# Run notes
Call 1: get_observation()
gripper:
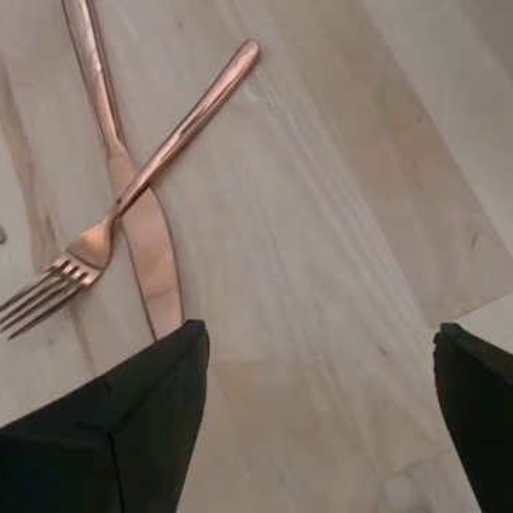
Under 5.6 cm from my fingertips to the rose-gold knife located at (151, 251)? No.
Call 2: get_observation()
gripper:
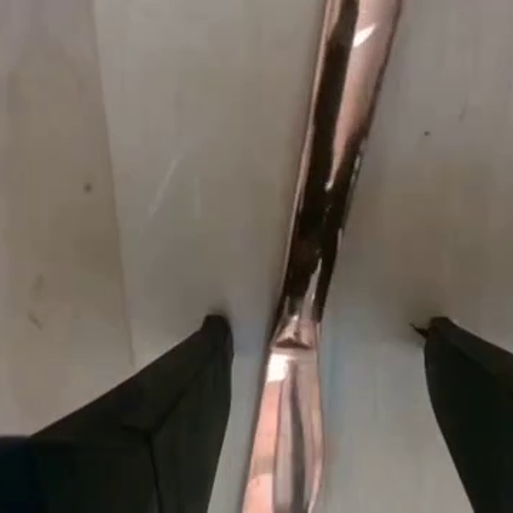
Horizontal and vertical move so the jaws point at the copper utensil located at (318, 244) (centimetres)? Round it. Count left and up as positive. 0, 2
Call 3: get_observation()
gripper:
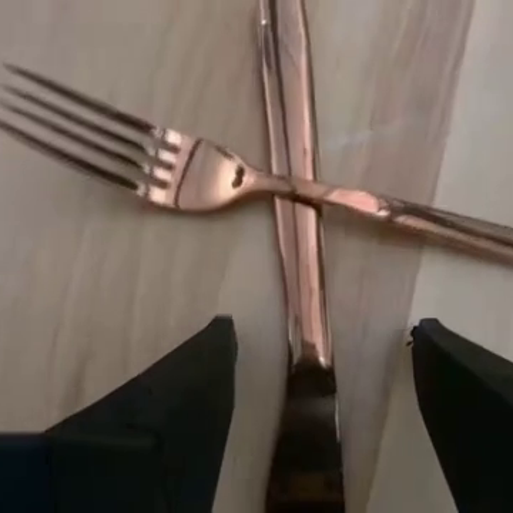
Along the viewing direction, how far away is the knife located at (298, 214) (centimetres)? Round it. 11
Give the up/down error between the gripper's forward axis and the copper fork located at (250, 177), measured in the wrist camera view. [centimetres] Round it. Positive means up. 4
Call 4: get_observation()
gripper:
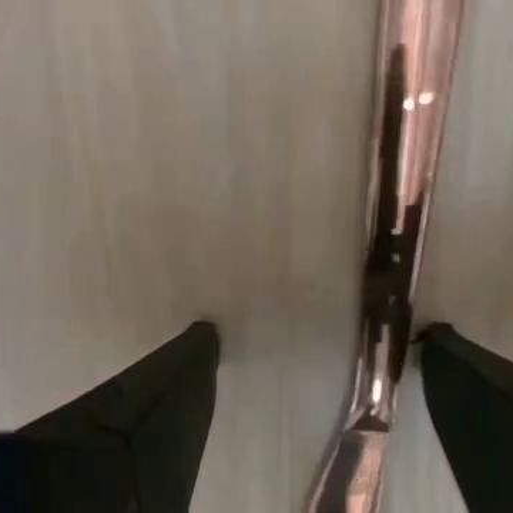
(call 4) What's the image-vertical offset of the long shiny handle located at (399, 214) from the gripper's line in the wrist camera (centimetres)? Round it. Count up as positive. 3
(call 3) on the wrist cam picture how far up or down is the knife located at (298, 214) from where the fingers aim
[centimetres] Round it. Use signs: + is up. 3
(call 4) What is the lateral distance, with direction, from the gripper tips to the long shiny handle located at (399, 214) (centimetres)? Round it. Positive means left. -1
